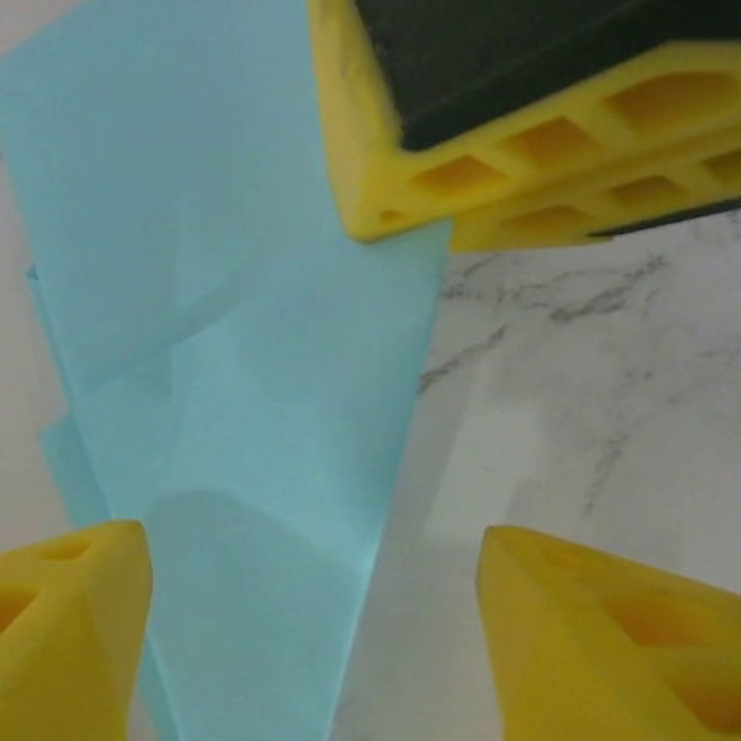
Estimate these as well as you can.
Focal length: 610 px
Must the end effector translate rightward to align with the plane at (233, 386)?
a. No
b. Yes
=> a
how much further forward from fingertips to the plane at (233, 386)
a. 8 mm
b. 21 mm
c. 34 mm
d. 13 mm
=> c
